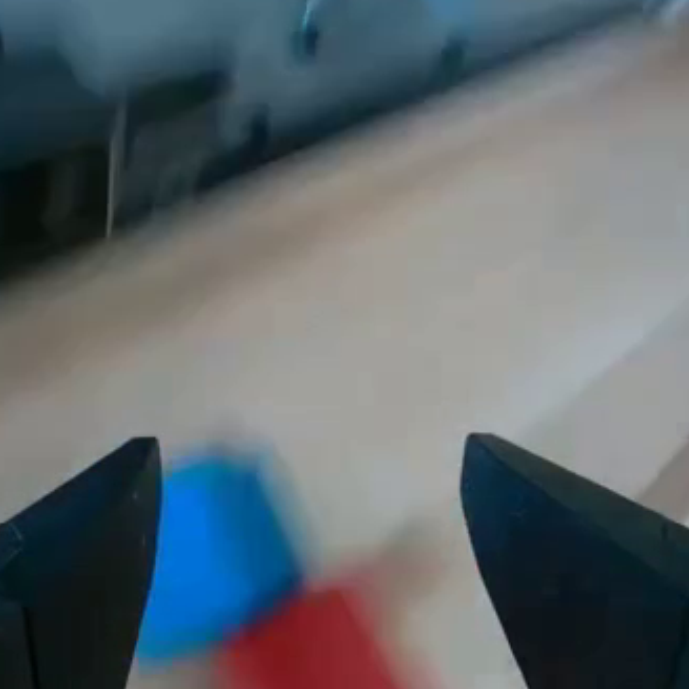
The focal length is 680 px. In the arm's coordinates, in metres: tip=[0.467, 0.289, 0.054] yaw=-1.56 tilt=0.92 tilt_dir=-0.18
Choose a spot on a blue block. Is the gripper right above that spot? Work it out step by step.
Blue block: at (209, 547)
Where the gripper would land: (240, 546)
Offset right in the image ≈ -0.007 m
Offset up in the image ≈ -0.001 m
Image right, in the arm's axes = (cos(yaw), sin(yaw)) = (cos(-1.56), sin(-1.56)) = (0.011, -1.000)
Image up, in the arm's axes = (-sin(yaw), cos(yaw)) = (1.000, 0.011)
Move = offset right · image right + offset up · image up = -0.007 · (0.011, -1.000) + (-0.001) · (1.000, 0.011) = (-0.001, 0.007) m
New position = tip + move = (0.467, 0.289) + (-0.001, 0.007) = (0.466, 0.296) m
Distance to move = √((-0.001)² + 0.007²) = 0.007 m
Lined up (within 0.02 m)? 0.007 < 0.02, so yes
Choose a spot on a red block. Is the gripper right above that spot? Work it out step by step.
Red block: at (324, 652)
Where the gripper would land: (240, 546)
Offset right in the image ≈ 0.022 m
Offset up in the image ≈ -0.021 m
Image right, in the arm's axes = (cos(yaw), sin(yaw)) = (cos(-1.56), sin(-1.56)) = (0.011, -1.000)
Image up, in the arm's axes = (-sin(yaw), cos(yaw)) = (1.000, 0.011)
Move = offset right · image right + offset up · image up = 0.022 · (0.011, -1.000) + (-0.021) · (1.000, 0.011) = (-0.021, -0.022) m
New position = tip + move = (0.467, 0.289) + (-0.021, -0.022) = (0.446, 0.267) m
Distance to move = √((-0.021)² + (-0.022)²) = 0.030 m
Lined up (within 0.02 m)? 0.030 ≥ 0.02, so no
